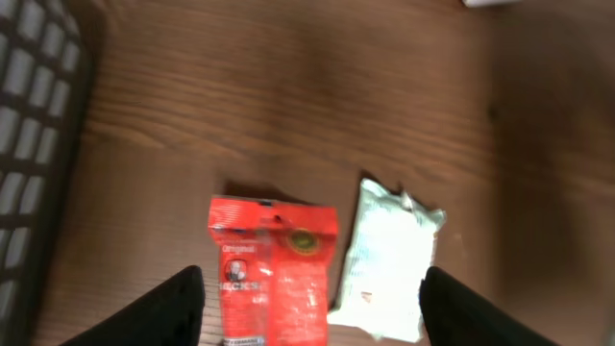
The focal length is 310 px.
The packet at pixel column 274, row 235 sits one hundred sixty-nine millimetres from the gripper's fingertips.
